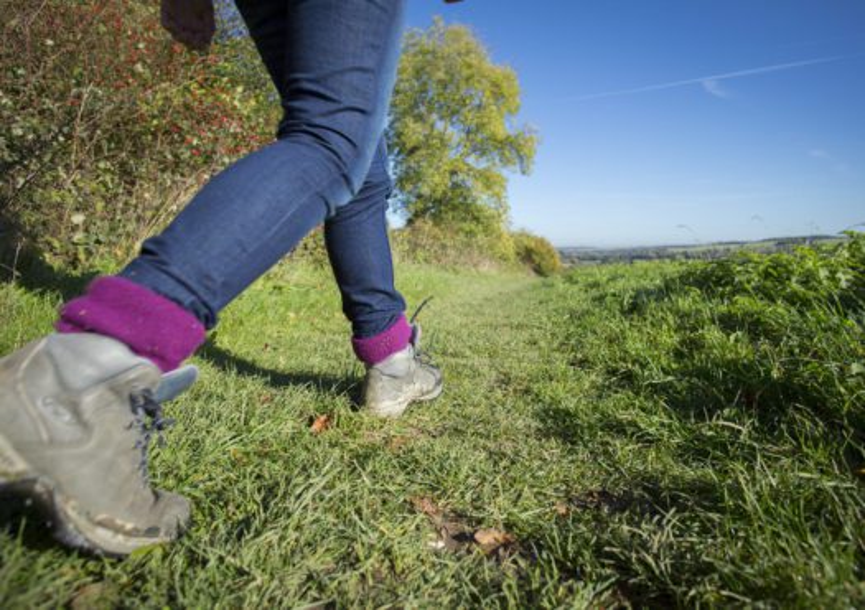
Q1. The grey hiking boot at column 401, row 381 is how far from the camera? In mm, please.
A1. 1001 millimeters or so.

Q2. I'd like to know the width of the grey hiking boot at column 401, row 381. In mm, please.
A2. Close to 90 millimeters.

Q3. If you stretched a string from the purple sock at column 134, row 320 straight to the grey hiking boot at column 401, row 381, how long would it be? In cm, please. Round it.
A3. Roughly 52 centimeters.

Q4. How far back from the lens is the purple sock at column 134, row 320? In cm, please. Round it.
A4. 56 centimeters from the camera.

